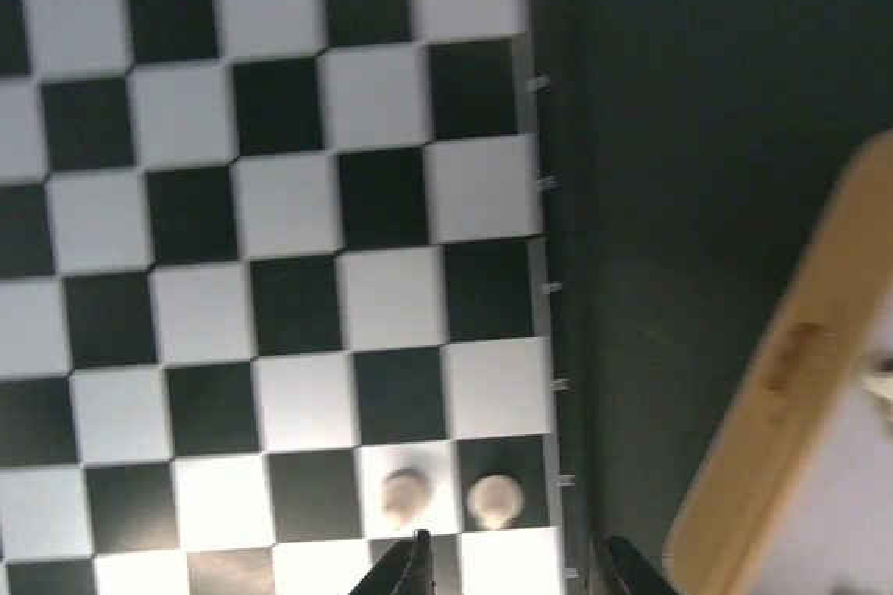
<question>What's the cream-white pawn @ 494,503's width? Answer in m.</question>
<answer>roughly 0.018 m</answer>
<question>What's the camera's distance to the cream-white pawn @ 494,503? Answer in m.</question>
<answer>roughly 0.197 m</answer>
